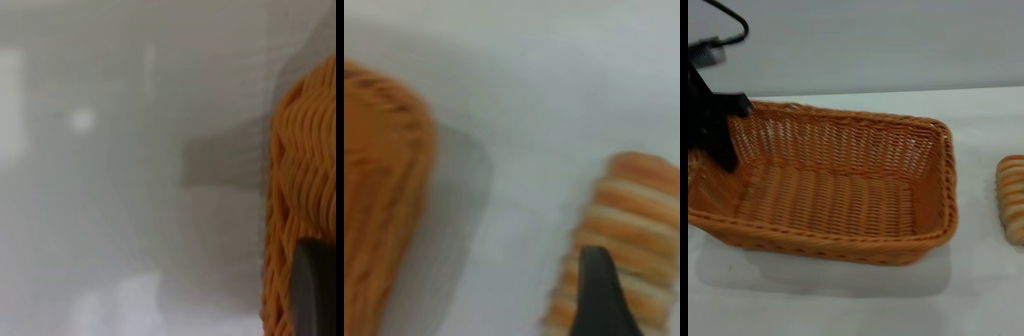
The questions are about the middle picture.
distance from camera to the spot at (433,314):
26 cm
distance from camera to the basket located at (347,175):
28 cm
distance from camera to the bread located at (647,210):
21 cm
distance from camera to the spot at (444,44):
31 cm
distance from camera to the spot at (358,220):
27 cm
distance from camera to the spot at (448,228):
28 cm
